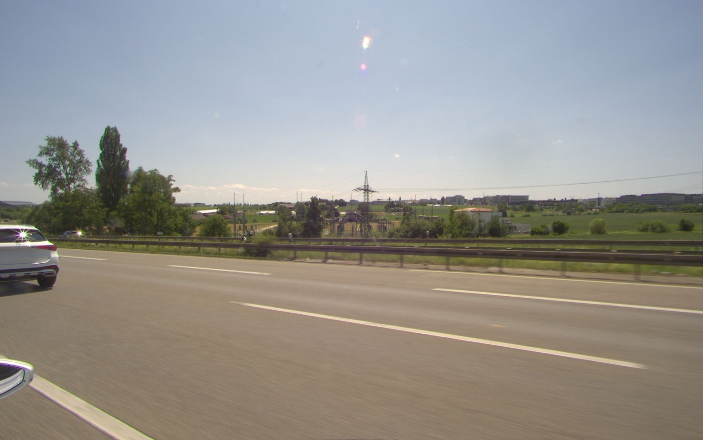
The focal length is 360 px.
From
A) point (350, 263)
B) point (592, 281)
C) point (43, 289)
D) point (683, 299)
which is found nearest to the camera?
point (683, 299)

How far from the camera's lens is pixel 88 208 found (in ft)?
257

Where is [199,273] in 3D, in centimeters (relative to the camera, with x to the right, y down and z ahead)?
(-531, 155, 1252)

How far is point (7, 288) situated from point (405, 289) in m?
10.2

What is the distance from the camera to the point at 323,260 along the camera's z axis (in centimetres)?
1747

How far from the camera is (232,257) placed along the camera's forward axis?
1934 centimetres

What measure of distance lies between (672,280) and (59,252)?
17.2m

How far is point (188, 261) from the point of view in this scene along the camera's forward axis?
56.1 ft

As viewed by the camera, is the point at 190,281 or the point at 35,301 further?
the point at 190,281

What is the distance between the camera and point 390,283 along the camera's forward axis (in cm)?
1019

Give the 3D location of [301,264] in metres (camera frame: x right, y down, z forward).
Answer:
(-2.19, 1.60, 15.63)

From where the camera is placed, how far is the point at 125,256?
65.2 feet

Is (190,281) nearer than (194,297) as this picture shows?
No

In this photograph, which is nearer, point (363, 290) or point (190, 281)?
point (363, 290)

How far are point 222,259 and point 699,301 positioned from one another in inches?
701

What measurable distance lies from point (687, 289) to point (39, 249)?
15.8 m

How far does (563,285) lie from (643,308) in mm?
3196

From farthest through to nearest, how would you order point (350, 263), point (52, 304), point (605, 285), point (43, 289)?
point (350, 263)
point (605, 285)
point (43, 289)
point (52, 304)

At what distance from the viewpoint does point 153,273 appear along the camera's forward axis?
12.4 m

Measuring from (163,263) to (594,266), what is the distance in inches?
698

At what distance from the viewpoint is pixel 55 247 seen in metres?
8.34

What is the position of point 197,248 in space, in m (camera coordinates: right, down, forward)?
(-10.36, 1.38, 24.03)

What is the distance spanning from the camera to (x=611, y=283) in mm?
10429
